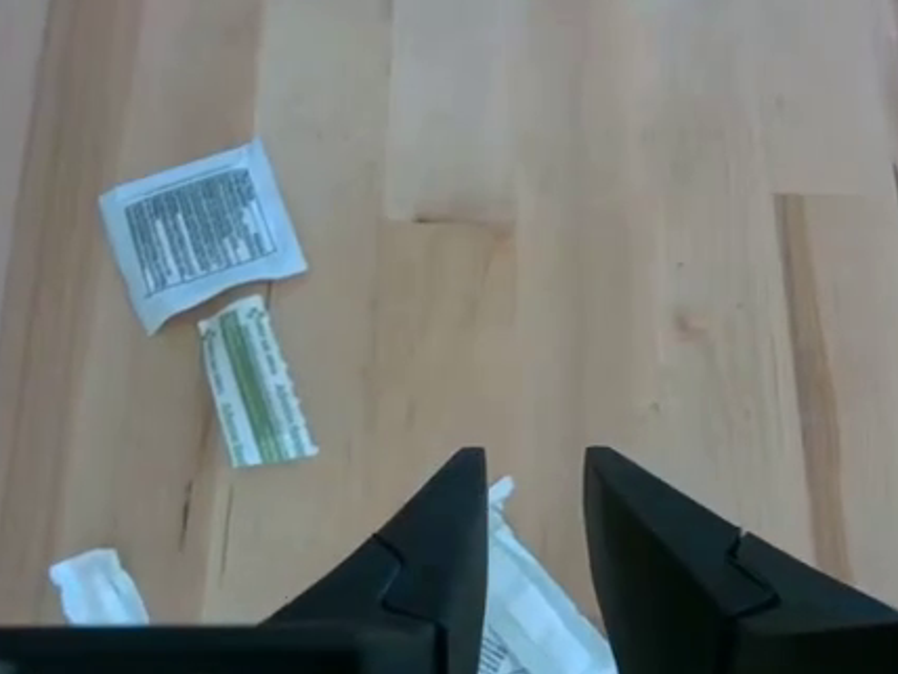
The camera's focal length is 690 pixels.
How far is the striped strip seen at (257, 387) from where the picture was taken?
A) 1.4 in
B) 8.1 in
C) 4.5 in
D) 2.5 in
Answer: B
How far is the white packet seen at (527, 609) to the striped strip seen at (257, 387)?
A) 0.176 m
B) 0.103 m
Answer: B
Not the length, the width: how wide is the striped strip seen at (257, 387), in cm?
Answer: 2.3 cm
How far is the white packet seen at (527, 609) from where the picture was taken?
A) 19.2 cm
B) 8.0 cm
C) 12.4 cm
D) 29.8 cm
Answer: A
